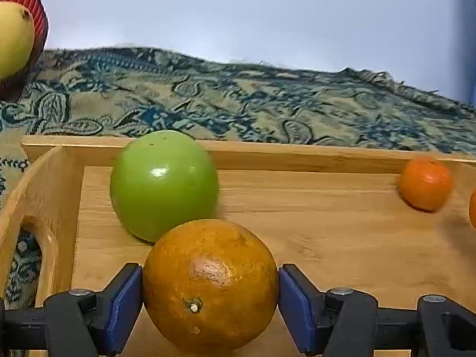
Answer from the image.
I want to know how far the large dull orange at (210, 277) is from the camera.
It's roughly 12.6 cm from the lens.
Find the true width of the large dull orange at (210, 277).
Approximately 4.4 cm.
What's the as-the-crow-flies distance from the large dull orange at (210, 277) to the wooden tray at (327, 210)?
Somewhere around 17.1 cm.
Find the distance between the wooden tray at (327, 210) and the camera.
Looks like 27.9 cm.
